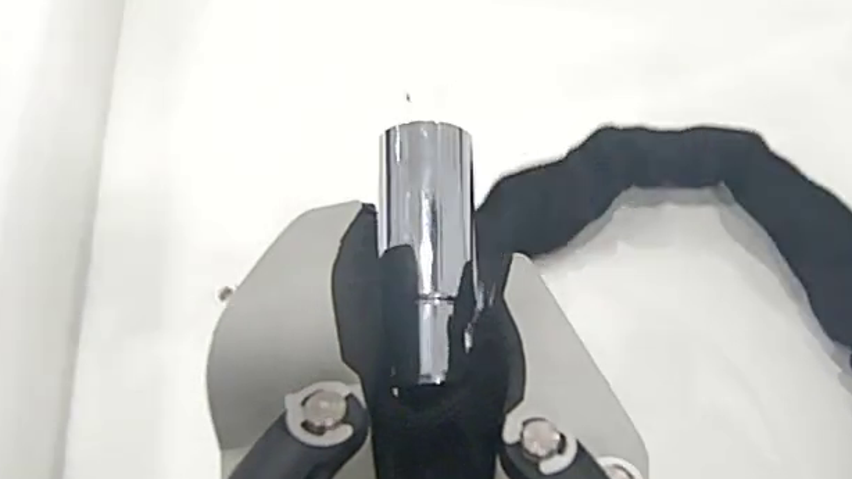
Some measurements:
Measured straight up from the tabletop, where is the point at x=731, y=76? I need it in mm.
0 mm.
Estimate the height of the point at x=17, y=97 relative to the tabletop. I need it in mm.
34 mm.
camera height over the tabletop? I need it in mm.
189 mm.
